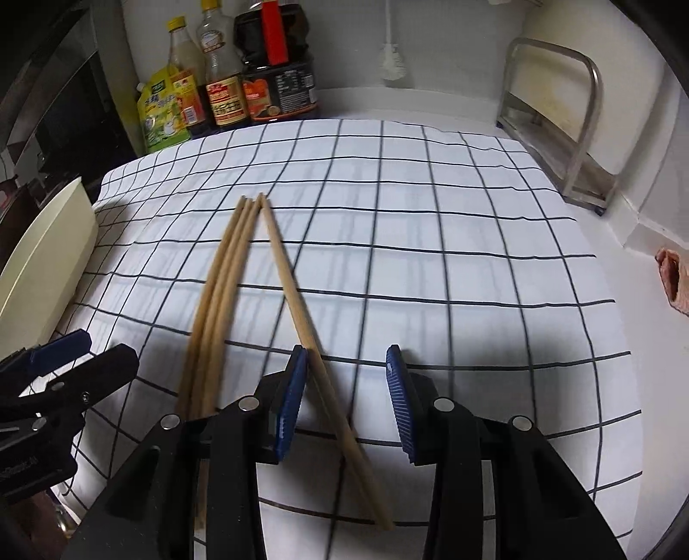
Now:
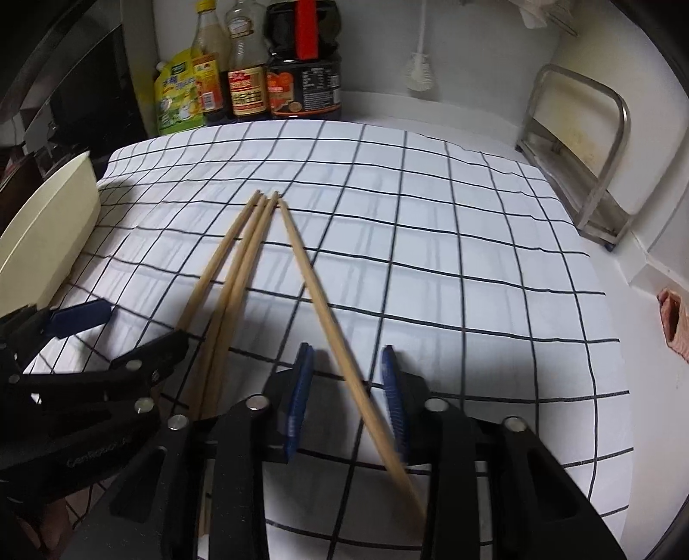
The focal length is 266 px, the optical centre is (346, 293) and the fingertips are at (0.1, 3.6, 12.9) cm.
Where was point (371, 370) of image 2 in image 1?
[359, 348]
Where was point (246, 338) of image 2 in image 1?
[240, 330]
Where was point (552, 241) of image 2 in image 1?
[536, 209]
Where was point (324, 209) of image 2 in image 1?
[306, 204]
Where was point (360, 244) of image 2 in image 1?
[342, 232]
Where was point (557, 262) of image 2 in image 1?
[542, 229]
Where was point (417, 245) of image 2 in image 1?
[398, 227]
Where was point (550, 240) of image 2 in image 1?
[533, 209]
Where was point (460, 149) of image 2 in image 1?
[437, 132]
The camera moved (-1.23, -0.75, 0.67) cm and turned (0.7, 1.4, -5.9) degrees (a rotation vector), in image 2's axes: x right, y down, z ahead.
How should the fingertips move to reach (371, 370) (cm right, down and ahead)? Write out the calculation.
Match in image 1: (359, 348)
Lens distortion: too large to triangulate
Depth ≈ 12.6 cm
Right of the camera = (x - centre x) * depth / focal length = (371 - 346) * 12.6 / 266 = 1.2 cm
Down from the camera = (y - centre y) * depth / focal length = (370 - 293) * 12.6 / 266 = 3.6 cm
From the fingertips = (right, down, depth) - fingertips = (1.2, 3.6, 12.6) - (0.1, 3.6, 12.9) = (1.1, 0.0, -0.3) cm
Between the fingers? yes
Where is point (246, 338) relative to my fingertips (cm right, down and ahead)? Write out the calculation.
Match in image 1: (240, 330)
Lens distortion: too large to triangulate
Depth ≈ 13.4 cm
Right of the camera ≈ -5.3 cm
Down from the camera ≈ 2.4 cm
From the fingertips = (right, down, depth) - fingertips = (-5.3, 2.4, 13.4) - (0.1, 3.6, 12.9) = (-5.4, -1.2, 0.5) cm
Between the fingers? no
